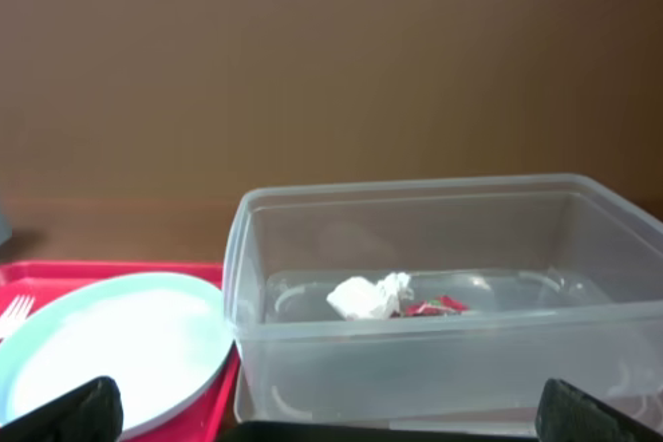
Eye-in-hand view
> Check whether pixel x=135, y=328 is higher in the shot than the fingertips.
yes
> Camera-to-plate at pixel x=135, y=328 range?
approx. 37.5 cm
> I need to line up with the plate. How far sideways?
left by 17.0 cm
